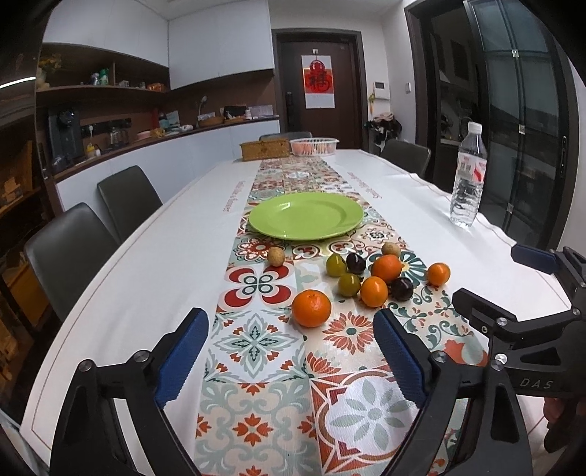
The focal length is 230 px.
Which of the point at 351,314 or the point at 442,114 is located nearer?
the point at 351,314

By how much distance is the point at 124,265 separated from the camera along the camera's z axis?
13.95 inches

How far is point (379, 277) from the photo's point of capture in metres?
0.242

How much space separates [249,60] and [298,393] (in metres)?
2.259

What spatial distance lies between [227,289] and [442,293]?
28.2 cm

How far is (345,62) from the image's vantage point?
6.059 feet

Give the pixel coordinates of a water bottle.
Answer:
[469, 176]

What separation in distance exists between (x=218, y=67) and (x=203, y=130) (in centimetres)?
64.5

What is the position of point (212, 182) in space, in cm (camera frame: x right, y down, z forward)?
(-29.2, -24.7, 78.4)

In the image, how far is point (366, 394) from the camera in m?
0.153

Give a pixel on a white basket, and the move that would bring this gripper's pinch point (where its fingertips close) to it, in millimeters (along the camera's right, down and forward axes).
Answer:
(314, 145), offset (123, -561, 934)

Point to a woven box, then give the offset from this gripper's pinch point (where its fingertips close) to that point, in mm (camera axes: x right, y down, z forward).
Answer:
[264,149], offset (-132, -550, 956)

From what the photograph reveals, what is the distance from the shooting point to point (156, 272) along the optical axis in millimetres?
327

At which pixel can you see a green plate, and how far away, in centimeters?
(306, 216), 44.0 centimeters

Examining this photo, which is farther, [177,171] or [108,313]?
[177,171]

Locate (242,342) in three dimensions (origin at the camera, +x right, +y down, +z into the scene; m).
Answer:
(-0.049, 0.096, 0.213)

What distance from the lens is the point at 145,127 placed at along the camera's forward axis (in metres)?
1.628

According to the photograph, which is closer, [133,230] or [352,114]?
[133,230]

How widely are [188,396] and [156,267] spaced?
0.821 feet

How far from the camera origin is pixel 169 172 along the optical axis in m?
1.468

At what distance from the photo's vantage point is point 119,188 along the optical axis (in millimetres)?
847
